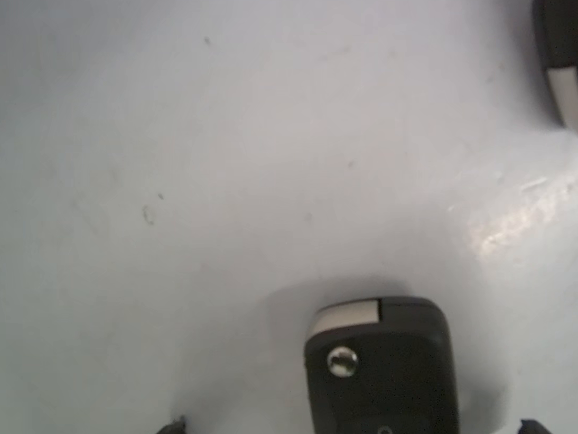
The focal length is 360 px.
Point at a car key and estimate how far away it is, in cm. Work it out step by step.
Pixel: (378, 344)
Opposite edges: (314, 428), (457, 411)
Apparent size = √((457 - 314)² + (428 - 411)²) = 144 px
Physical size ≈ 3.2 cm
Distance = focal length · physical size / apparent size = 360 · 3.2 / 144 = 8.0 cm
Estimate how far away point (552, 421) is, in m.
0.101
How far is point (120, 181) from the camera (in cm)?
7.4
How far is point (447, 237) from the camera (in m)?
0.082
